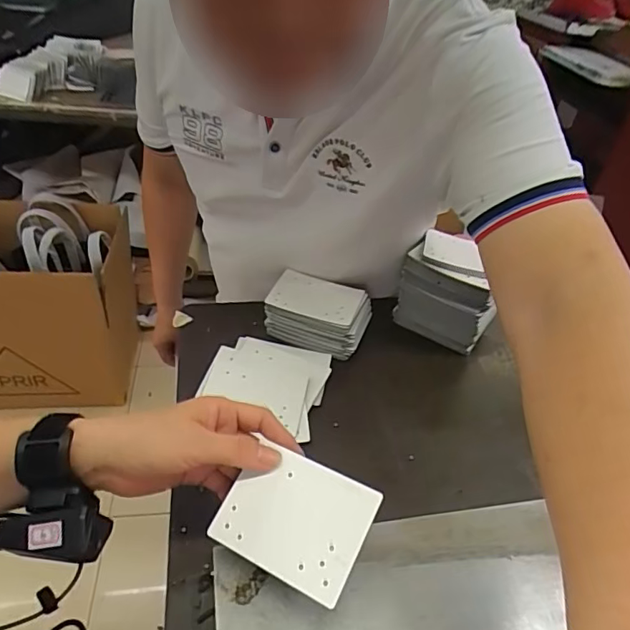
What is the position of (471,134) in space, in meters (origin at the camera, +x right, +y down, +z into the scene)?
(0.132, -0.152, 0.428)

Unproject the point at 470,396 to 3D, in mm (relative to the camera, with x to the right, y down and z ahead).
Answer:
(174, 91, 568)

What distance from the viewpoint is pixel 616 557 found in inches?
9.94

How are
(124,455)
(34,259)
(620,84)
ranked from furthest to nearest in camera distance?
(620,84), (34,259), (124,455)

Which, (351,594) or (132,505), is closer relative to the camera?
(351,594)

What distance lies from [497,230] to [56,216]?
139.1 cm

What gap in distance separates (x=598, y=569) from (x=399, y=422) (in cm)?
27.7

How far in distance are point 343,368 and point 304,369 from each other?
0.050 metres

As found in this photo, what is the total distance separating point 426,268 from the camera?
1.913ft

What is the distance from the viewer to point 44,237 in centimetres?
141.0

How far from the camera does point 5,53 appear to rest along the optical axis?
4.814 feet

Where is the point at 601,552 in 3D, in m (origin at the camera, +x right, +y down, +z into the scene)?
(0.144, 0.120, 0.257)

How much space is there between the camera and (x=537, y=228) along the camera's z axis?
14.77 inches

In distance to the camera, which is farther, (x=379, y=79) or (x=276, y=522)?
(x=379, y=79)

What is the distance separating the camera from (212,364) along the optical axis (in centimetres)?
55.7

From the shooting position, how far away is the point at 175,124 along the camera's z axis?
599 millimetres

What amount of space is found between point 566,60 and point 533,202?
2502 millimetres

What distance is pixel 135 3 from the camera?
52.8 centimetres

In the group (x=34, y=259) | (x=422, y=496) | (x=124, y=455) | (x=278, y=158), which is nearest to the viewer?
(x=124, y=455)

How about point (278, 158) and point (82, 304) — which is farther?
point (82, 304)

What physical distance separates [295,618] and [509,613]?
6.00 inches

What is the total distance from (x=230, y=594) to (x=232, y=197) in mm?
449

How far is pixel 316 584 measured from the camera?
0.324m
